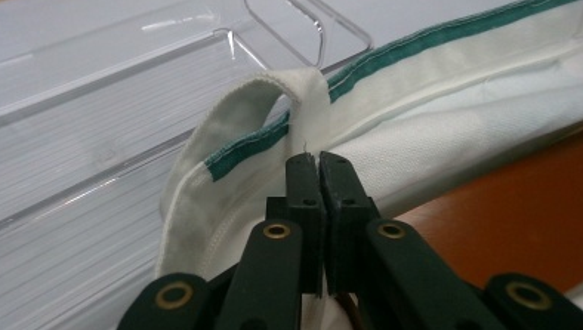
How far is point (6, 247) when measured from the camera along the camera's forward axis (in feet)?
0.53

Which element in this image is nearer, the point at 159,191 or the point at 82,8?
the point at 159,191

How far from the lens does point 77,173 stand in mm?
186

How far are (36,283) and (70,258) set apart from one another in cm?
1.7

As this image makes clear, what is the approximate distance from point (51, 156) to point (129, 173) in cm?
5.3

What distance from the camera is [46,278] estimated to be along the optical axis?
153 mm

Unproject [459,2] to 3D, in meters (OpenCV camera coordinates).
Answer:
(0.161, -0.156, 0.308)

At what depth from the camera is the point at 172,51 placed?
250 millimetres

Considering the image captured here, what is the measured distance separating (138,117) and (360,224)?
0.18 m

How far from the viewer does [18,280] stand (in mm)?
152

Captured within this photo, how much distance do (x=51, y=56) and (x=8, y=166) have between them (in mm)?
102

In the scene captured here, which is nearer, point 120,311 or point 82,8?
point 120,311

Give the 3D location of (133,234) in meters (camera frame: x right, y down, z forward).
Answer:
(-0.084, 0.037, 0.168)

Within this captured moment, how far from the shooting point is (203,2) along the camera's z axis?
29.0 cm

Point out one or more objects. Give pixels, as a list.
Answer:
- green edging [449,34]

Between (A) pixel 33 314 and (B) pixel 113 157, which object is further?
(B) pixel 113 157

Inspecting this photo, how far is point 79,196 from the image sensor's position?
7.02 inches

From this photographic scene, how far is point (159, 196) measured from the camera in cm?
18.1
